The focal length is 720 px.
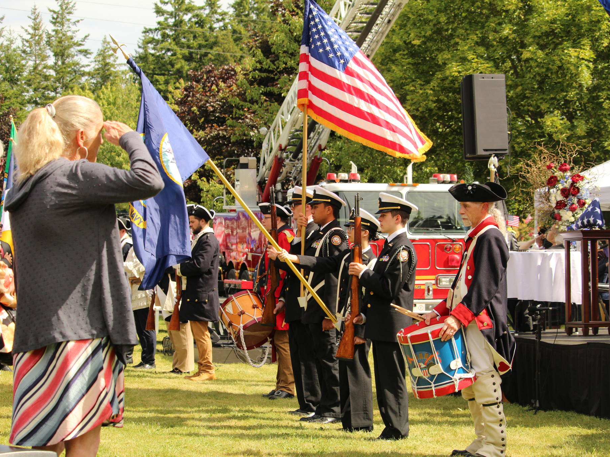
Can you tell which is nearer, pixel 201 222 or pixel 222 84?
pixel 201 222

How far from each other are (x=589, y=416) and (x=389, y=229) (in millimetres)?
2850

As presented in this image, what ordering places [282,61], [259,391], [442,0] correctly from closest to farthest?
1. [259,391]
2. [442,0]
3. [282,61]

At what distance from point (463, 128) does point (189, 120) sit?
25.7 m

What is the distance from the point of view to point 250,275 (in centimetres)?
1662

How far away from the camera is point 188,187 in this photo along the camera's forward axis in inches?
1398

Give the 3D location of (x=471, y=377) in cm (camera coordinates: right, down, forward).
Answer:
(118, 106, 516)

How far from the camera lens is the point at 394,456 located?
556cm

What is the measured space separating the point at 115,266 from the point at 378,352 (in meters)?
3.68

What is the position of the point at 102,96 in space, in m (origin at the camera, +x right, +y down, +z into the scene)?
(-13.95, -9.06, 49.56)

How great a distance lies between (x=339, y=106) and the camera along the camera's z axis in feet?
23.4

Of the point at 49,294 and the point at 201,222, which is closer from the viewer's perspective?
the point at 49,294

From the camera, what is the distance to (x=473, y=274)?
17.2 feet

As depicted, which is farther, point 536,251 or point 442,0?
point 442,0

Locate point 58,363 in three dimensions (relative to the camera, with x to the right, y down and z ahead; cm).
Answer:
(-98, 54, 287)

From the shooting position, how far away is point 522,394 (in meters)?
7.90

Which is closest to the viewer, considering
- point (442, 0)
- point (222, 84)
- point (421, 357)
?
point (421, 357)

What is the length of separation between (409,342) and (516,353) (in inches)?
127

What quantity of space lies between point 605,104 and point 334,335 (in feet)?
54.6

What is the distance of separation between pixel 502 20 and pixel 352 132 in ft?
54.9

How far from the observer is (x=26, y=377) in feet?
9.52

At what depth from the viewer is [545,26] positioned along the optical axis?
2079cm

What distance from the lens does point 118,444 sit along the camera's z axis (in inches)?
237
